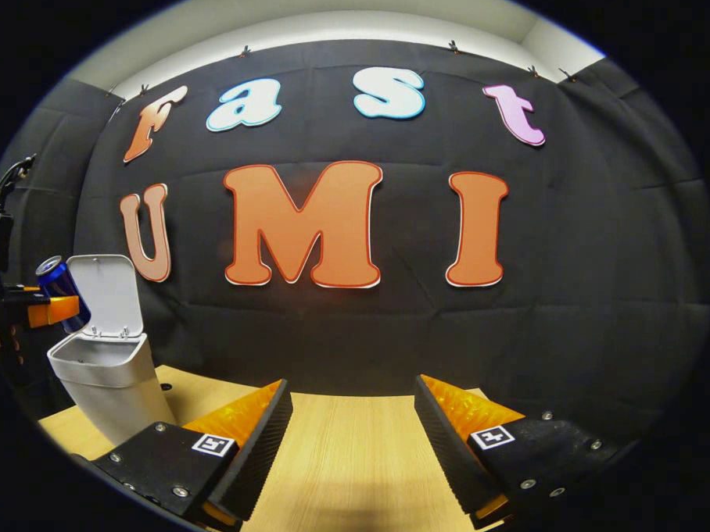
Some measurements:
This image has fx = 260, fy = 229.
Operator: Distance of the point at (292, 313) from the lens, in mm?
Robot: about 535 mm
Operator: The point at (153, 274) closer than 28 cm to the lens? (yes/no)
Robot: no
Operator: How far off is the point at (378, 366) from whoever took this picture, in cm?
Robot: about 55.7 cm
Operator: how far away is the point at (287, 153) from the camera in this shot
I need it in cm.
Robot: about 49.6 cm
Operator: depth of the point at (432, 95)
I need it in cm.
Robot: about 48.5 cm
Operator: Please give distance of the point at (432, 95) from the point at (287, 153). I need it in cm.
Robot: about 41.6 cm
